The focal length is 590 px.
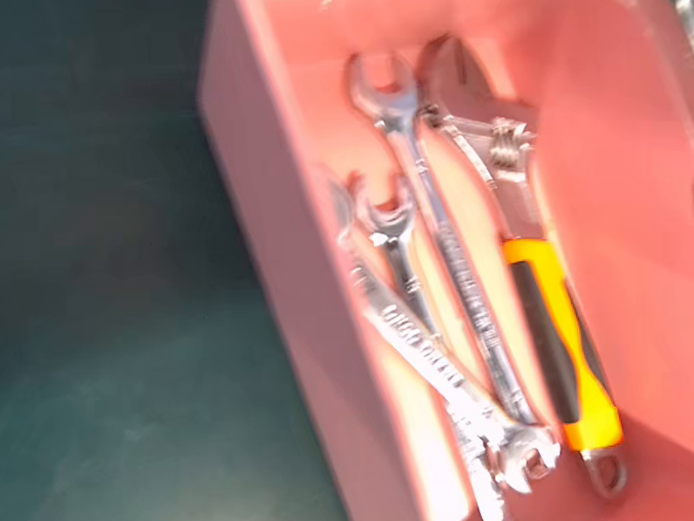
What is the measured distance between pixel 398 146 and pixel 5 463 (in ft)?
0.49

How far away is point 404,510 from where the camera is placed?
149 mm

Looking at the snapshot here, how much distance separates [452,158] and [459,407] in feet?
0.31

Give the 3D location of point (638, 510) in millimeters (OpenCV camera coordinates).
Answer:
(132, 106, 246)

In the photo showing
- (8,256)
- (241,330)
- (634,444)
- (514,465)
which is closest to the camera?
(8,256)

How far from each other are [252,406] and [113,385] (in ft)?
0.13

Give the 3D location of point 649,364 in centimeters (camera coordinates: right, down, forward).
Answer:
(13.9, 4.5, 24.8)

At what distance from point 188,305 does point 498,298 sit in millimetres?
121

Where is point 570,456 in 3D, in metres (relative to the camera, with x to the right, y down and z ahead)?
(0.102, 0.084, 0.253)

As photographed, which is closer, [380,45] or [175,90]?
[175,90]

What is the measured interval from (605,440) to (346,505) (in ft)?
0.41

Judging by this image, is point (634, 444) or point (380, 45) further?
point (634, 444)

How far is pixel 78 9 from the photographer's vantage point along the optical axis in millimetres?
193

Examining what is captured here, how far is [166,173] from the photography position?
200 mm

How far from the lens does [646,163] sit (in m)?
0.22

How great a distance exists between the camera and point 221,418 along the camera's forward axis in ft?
0.66

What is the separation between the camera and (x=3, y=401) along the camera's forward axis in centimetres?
18.2

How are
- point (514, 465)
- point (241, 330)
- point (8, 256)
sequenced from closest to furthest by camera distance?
point (8, 256)
point (241, 330)
point (514, 465)

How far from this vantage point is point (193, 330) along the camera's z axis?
20.0 cm

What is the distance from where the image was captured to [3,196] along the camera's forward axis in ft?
0.61

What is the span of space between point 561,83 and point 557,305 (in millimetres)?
92

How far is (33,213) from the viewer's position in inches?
7.35
